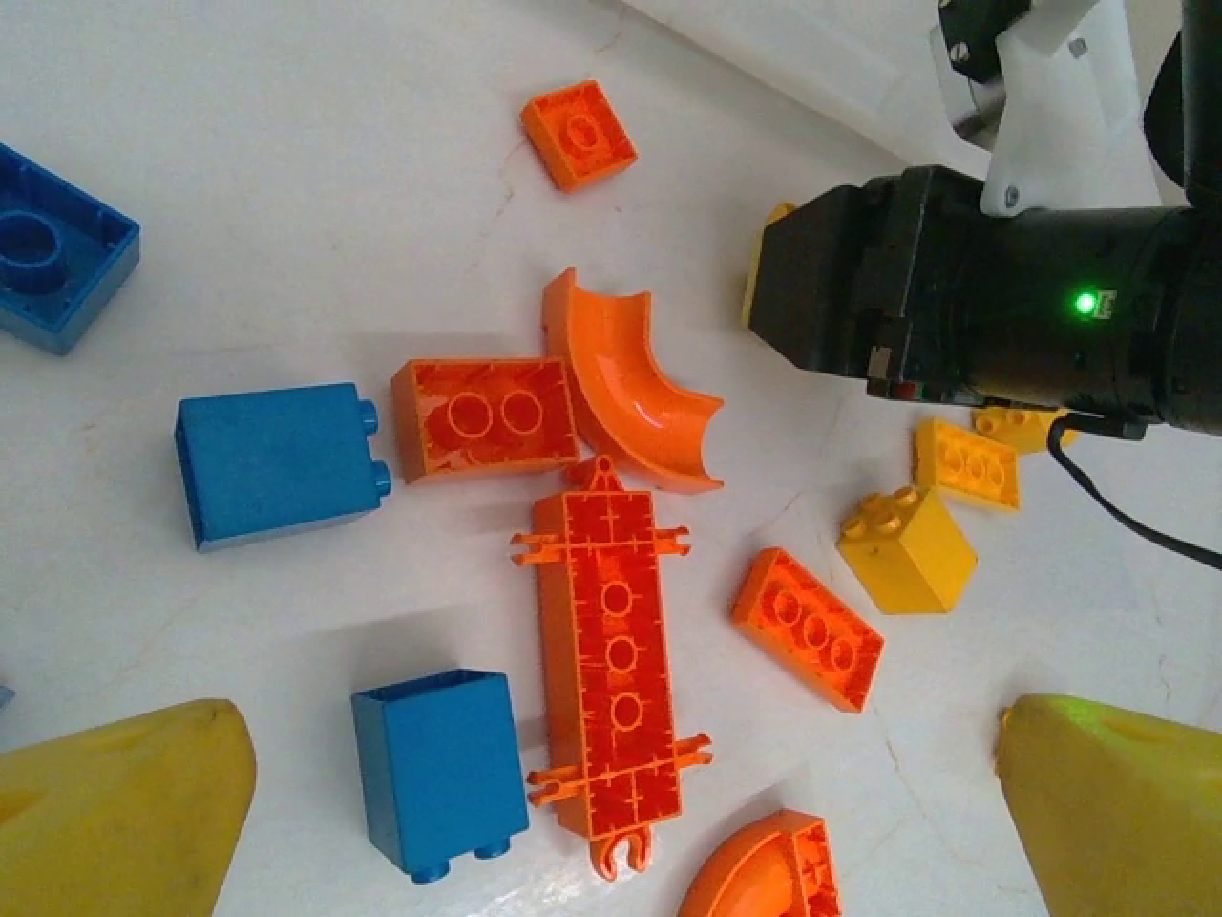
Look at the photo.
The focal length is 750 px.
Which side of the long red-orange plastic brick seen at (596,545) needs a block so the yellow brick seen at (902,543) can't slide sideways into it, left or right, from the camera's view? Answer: right
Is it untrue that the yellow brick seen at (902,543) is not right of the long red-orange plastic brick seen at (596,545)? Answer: yes
